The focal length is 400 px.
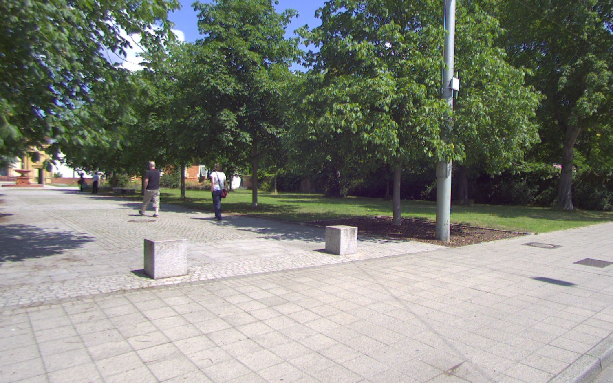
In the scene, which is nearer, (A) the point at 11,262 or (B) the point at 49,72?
(B) the point at 49,72

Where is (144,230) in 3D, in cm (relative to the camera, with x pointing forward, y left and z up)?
(1038, 403, -95)

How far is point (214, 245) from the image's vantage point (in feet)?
27.7

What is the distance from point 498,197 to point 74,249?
2757 centimetres

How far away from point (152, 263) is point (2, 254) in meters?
3.41

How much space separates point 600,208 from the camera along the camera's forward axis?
21.6 meters

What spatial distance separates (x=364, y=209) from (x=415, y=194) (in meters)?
14.2

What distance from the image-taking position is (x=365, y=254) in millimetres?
7795

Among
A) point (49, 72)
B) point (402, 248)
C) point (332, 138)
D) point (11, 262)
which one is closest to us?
point (49, 72)

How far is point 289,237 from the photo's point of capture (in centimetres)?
977

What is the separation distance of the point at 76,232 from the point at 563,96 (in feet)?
66.7

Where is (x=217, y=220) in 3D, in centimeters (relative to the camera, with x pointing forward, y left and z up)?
(1324, 285, -89)

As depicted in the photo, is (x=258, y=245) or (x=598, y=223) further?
(x=598, y=223)

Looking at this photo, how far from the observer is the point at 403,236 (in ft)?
34.2

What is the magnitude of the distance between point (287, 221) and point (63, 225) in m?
6.32

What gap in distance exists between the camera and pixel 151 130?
2480 centimetres

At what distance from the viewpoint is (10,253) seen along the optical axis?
7.30m

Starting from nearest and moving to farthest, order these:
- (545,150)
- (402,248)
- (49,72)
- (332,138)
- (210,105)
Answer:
(49,72) → (402,248) → (332,138) → (210,105) → (545,150)

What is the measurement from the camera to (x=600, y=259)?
743 centimetres

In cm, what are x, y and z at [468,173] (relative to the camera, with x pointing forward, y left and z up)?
(2408, -984, 105)

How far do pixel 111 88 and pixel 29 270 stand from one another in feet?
9.29

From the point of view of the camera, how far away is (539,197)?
24902 millimetres

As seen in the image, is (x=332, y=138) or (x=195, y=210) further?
(x=195, y=210)
